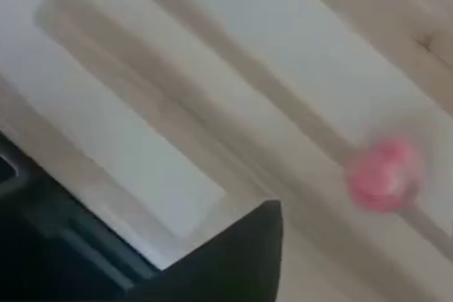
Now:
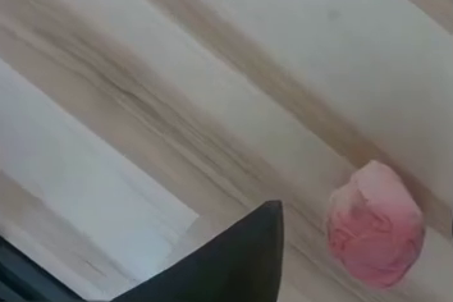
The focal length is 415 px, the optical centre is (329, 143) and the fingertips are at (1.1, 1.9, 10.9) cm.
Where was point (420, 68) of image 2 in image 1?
[385, 98]
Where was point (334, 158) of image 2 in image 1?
[327, 161]
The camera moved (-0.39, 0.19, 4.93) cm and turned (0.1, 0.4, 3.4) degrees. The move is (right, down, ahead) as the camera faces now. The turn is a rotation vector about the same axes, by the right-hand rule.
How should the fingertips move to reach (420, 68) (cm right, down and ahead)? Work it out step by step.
Same point in image 1: (385, 98)
Lens distortion: small
With the camera's turn undone = (385, 98) rotated by (-0.1, -0.4, -3.4) degrees = (379, 96)
Disparity in x = 379 - 420 = -41 px
Pixels from centre = 379 - 329 = 50 px
Depth = (focal length × move right - pixels from centre × move ahead) / disparity = (415 × (-0.39) - 50 × 4.93) / (-41) = (-161.85 - 246.5) / (-41) = -408.35 / (-41) = 10.0 cm
Right of the camera = (x - centre x) × depth / focal length = (420 - 329) × 10.0 / 415 = 2.2 cm
Down from the camera = (y - centre y) × depth / focal length = (68 - 143) × 10.0 / 415 = -1.8 cm
Offset = (right, down, depth) - fingertips = (2.2, -1.8, 10.0) - (1.1, 1.9, 10.9) = (1.1, -3.7, -0.9) cm
Between the fingers? no
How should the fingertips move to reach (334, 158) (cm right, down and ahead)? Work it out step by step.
Same point in image 1: (327, 161)
Lens distortion: small
With the camera's turn undone = (327, 161) rotated by (-0.1, -0.4, -3.4) degrees = (325, 162)
Disparity in x = 325 - 334 = -9 px, too small to triangulate
Depth by eye ≈ 11.6 cm
Right of the camera = (x - centre x) × depth / focal length = (334 - 329) × 11.6 / 415 = 0.1 cm
Down from the camera = (y - centre y) × depth / focal length = (158 - 143) × 11.6 / 415 = 0.4 cm
Offset = (right, down, depth) - fingertips = (0.1, 0.4, 11.6) - (1.1, 1.9, 10.9) = (-1.0, -1.5, 0.7) cm
Between the fingers? maybe
